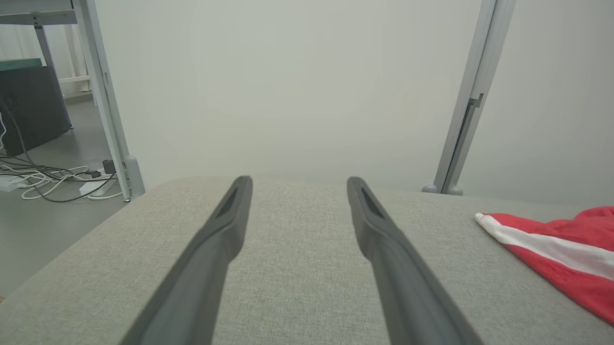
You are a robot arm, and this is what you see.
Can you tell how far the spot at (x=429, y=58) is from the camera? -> 585mm.
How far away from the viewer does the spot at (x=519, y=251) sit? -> 276mm.
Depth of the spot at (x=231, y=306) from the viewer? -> 225mm.
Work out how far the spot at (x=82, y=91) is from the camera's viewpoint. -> 2590mm.
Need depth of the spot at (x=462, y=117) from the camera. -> 638mm.
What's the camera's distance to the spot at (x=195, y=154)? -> 797mm.
